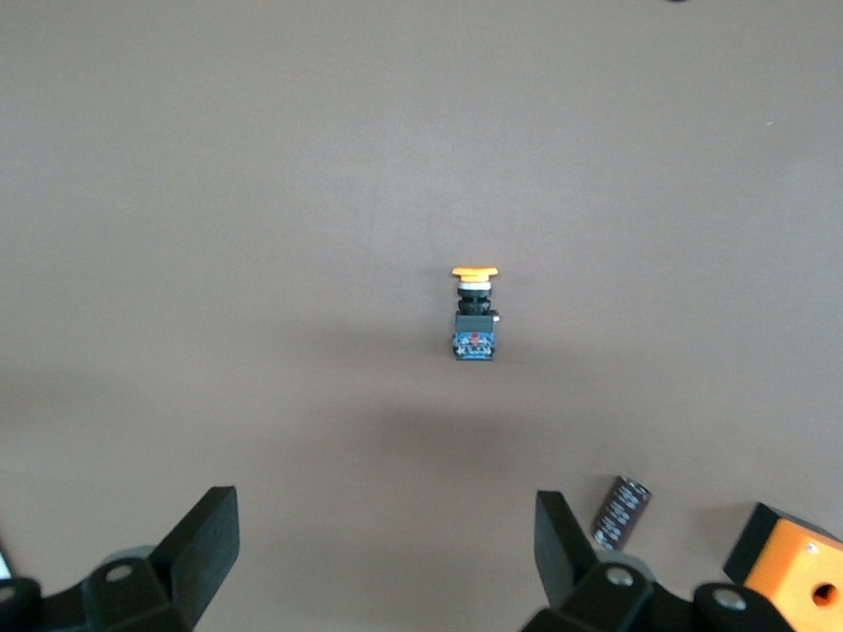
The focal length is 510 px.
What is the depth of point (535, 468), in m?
0.472
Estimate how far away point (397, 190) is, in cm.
44.8
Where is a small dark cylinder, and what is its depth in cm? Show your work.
Pixel: (621, 512)
Edges: (601, 505), (636, 523)
Apparent size = √((636 − 601)² + (523 − 505)²) = 39 px
Real size ≈ 3.3 cm
Distance = focal length × real size ÷ apparent size = 510 × 3.3 ÷ 39 = 43.2 cm
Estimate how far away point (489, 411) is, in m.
0.468
